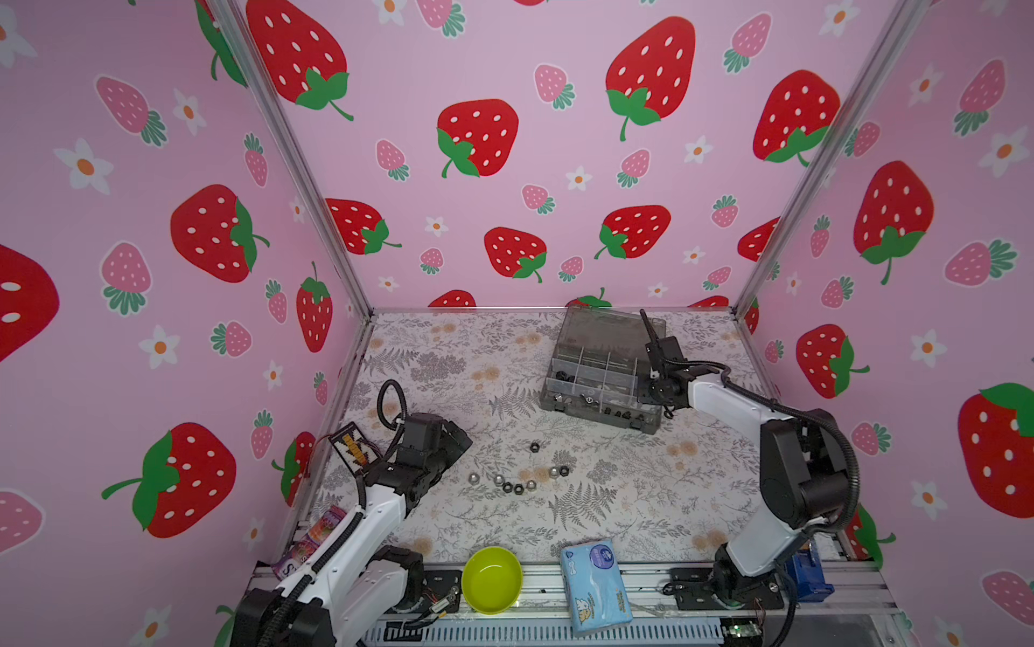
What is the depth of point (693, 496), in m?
0.871
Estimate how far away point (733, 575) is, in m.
0.658
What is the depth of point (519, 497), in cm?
87.0
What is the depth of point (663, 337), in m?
1.149
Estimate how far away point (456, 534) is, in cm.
82.5
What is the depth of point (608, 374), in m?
1.028
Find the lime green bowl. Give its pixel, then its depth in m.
(491, 577), 0.760 m
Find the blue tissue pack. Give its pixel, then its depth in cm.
(595, 587), 70.2 cm
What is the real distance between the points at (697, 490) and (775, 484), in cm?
41.9
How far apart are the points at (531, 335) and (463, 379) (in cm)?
24.7
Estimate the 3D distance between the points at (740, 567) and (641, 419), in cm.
38.1
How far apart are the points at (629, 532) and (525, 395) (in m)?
0.407
